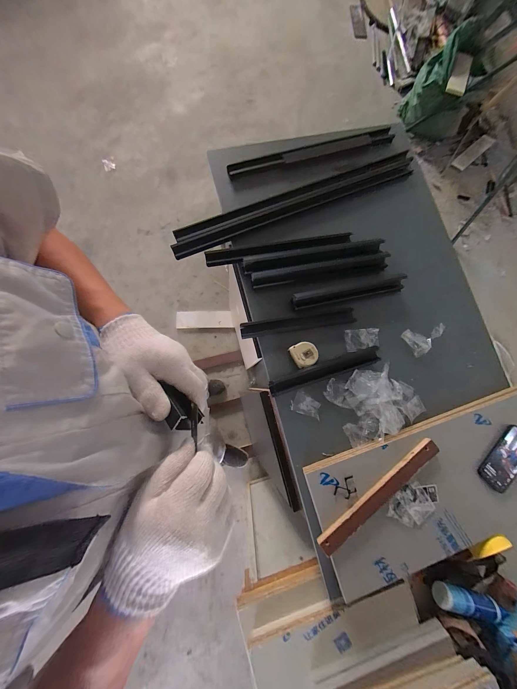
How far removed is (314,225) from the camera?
697mm

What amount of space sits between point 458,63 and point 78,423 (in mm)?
2570

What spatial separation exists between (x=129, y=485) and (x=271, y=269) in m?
0.554

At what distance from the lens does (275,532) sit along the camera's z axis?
2.697 ft

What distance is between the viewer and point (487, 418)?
0.608m

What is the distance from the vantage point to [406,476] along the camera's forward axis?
0.550 m

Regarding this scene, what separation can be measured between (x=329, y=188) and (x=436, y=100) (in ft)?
5.879

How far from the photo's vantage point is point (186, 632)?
3.395ft

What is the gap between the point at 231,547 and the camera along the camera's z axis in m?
1.181

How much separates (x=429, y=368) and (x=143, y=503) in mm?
742

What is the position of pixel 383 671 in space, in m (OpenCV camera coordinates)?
(0.270, 0.706, 0.508)

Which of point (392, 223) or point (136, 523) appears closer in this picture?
point (136, 523)

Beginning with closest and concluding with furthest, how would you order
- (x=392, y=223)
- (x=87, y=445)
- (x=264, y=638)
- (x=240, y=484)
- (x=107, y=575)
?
(x=87, y=445), (x=107, y=575), (x=264, y=638), (x=392, y=223), (x=240, y=484)

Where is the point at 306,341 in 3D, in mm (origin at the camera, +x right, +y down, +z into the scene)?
(129, -9, 631)

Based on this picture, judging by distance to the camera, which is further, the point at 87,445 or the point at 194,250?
the point at 194,250

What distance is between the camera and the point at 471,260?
1675 millimetres

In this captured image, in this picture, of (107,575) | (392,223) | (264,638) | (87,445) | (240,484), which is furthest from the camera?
(240,484)

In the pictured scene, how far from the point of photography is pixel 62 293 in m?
0.220

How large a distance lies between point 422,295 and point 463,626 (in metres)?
0.805

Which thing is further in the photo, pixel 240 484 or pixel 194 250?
pixel 240 484

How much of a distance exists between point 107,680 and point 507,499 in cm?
82.8

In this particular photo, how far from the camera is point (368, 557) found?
533 millimetres

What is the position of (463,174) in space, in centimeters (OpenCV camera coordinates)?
(154.6, -128.6, 177.8)
